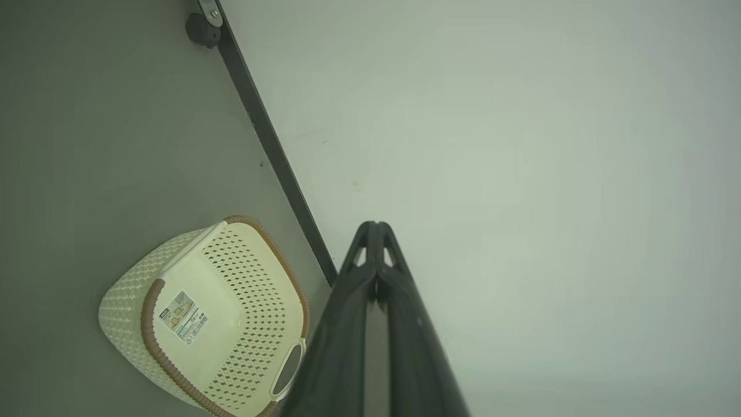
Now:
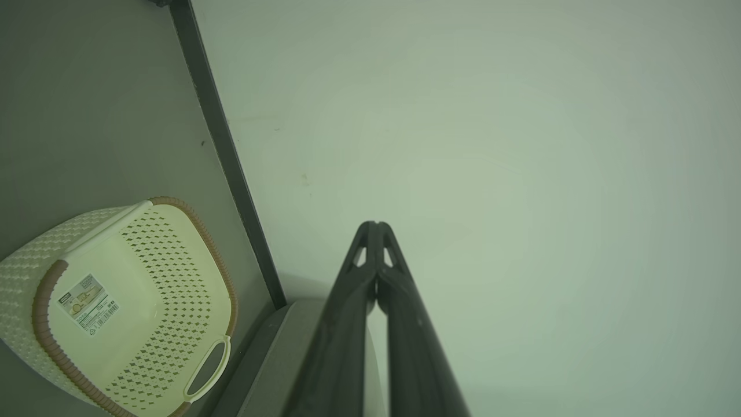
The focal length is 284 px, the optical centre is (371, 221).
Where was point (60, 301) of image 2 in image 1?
[160, 316]
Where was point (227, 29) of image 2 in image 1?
[269, 57]
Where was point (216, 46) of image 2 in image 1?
[262, 74]
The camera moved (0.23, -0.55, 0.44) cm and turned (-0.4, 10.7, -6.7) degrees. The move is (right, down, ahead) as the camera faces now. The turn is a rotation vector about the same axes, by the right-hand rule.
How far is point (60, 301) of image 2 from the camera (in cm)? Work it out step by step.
Same point in image 1: (160, 316)
Lens distortion: too large to triangulate
Estimated depth ≈ 35.9 cm
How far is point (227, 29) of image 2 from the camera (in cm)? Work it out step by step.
Same point in image 1: (269, 57)
Lens distortion: too large to triangulate
Estimated depth ≈ 55.5 cm
